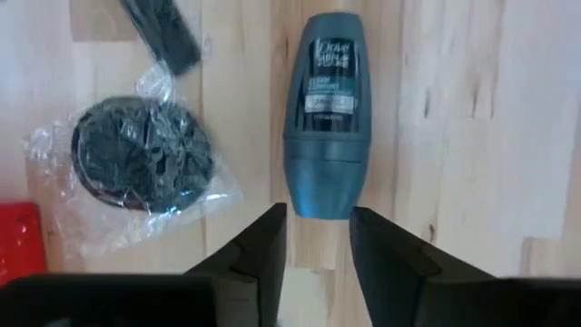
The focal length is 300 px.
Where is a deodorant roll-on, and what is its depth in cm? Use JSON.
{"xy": [327, 118], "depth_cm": 14.1}
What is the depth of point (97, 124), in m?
0.19
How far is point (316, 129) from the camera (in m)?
0.14
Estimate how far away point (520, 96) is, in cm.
16.6
